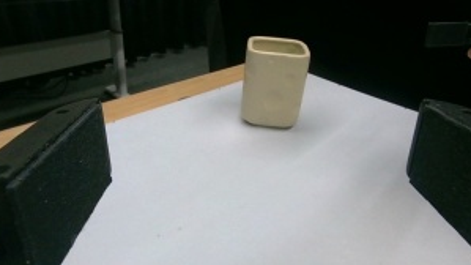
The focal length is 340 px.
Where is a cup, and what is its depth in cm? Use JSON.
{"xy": [276, 81], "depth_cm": 44.2}
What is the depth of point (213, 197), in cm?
35.1
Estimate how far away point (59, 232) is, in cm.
7.9
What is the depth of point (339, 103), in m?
0.578
